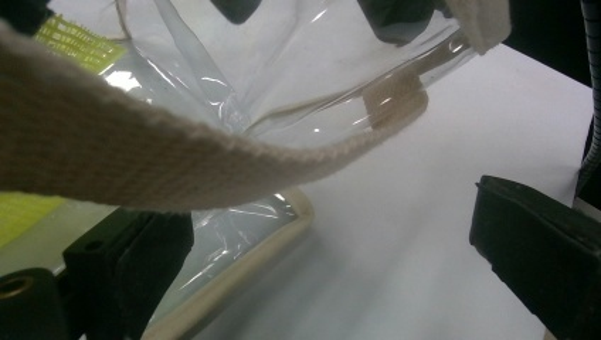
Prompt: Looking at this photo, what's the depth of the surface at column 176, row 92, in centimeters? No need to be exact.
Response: 24 cm.

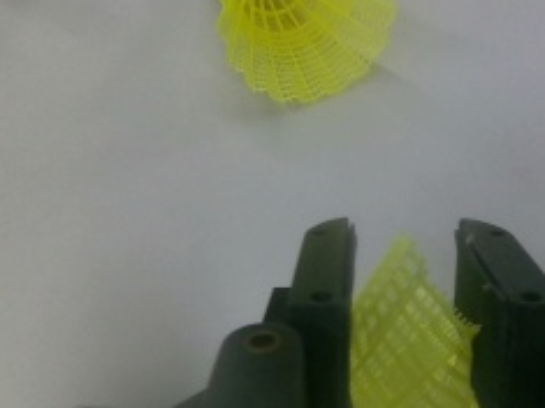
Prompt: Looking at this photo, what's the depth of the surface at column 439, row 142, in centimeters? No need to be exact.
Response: 17 cm.

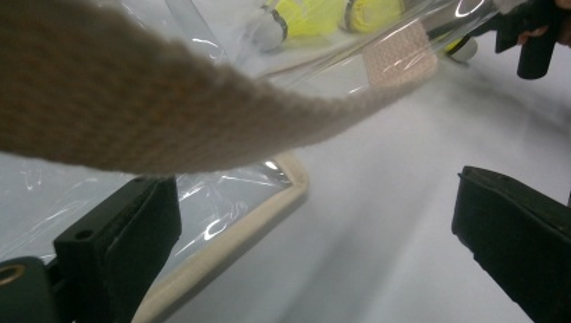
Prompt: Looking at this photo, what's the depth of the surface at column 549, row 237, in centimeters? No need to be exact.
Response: 6 cm.

